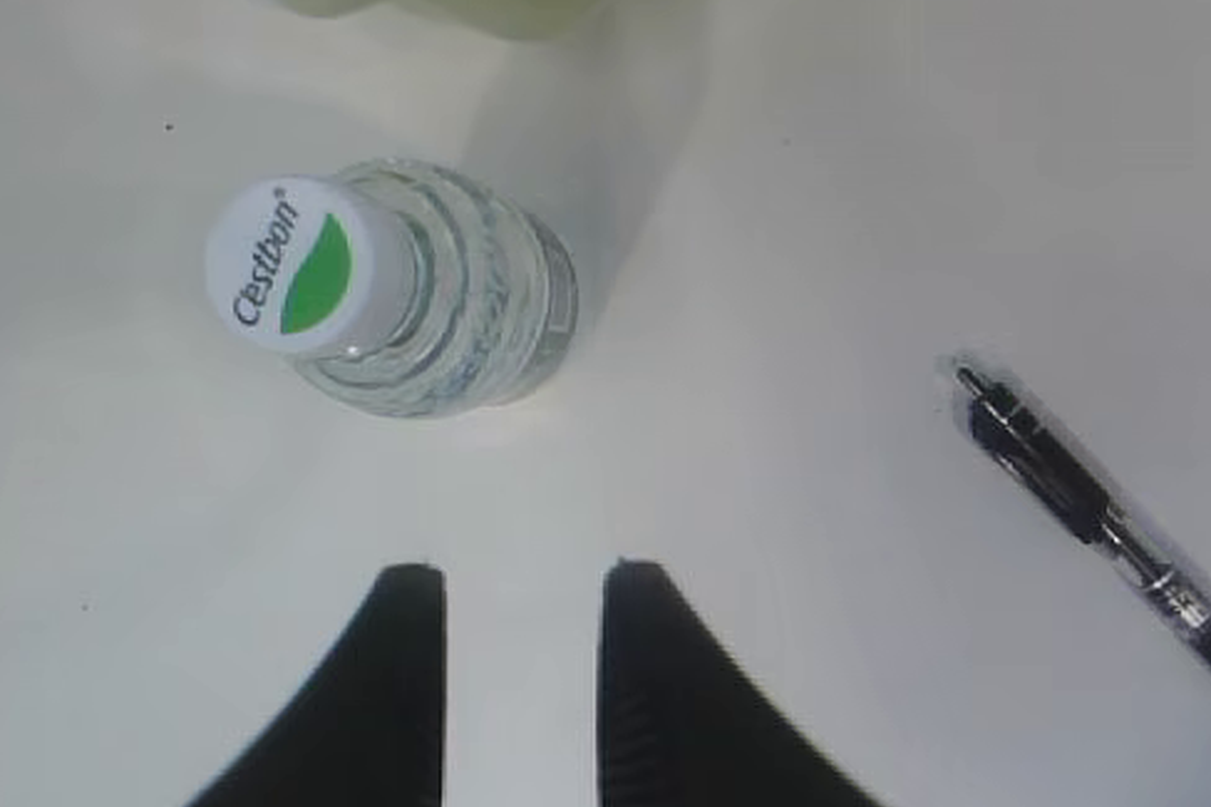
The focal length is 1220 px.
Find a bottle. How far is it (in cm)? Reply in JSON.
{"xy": [410, 291], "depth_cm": 22.1}
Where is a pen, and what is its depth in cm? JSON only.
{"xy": [1006, 428], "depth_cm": 34.4}
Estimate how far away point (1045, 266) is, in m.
0.348
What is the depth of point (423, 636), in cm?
10.1
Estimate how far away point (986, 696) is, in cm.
35.1
